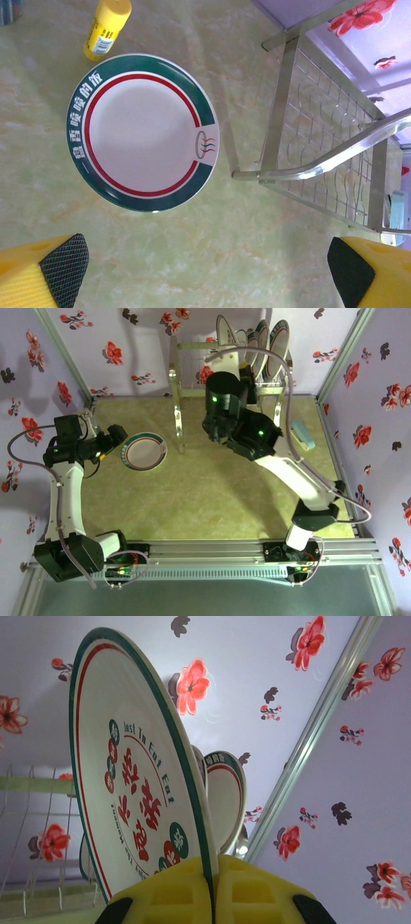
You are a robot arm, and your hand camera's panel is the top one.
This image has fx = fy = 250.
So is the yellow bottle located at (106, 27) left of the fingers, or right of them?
Hmm, left.
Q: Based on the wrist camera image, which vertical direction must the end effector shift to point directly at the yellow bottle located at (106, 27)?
Up in the wrist-cam view.
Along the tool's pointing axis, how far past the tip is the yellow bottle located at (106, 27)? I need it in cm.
Still 19.7 centimeters.
